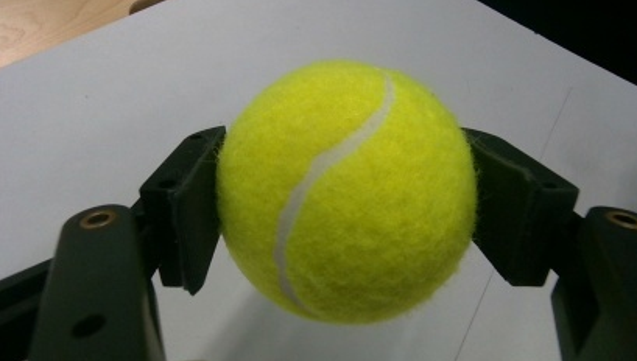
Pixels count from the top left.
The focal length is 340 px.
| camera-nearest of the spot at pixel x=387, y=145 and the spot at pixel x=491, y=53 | The spot at pixel x=387, y=145. |
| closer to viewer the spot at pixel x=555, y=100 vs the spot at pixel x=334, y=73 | The spot at pixel x=334, y=73. |
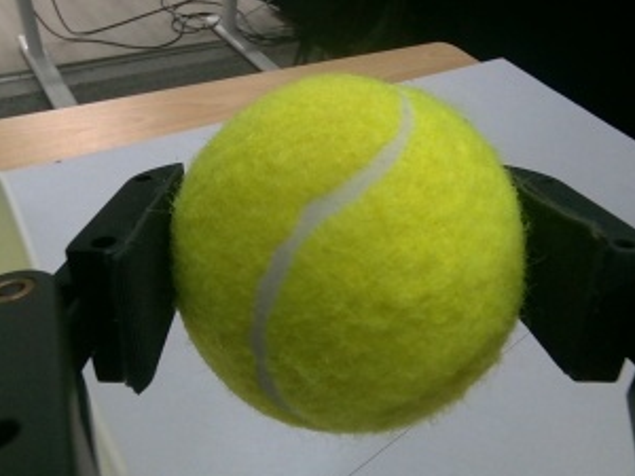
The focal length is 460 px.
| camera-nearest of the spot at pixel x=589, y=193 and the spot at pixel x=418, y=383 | The spot at pixel x=418, y=383. |
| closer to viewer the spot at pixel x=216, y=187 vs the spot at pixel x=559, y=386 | The spot at pixel x=216, y=187. |
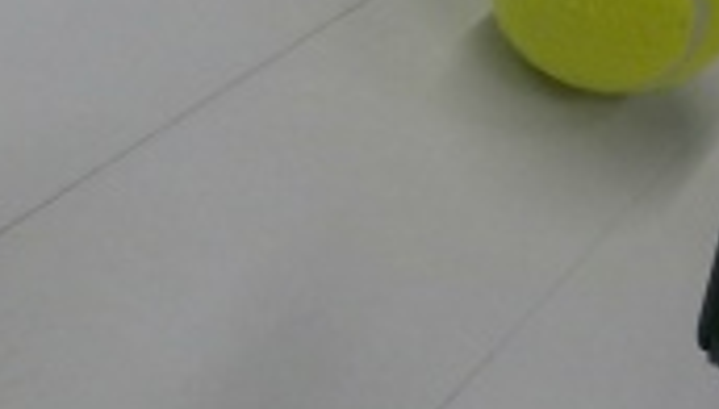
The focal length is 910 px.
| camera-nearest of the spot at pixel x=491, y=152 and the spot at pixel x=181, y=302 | The spot at pixel x=181, y=302. |
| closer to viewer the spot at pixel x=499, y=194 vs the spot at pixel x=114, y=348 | The spot at pixel x=114, y=348. |
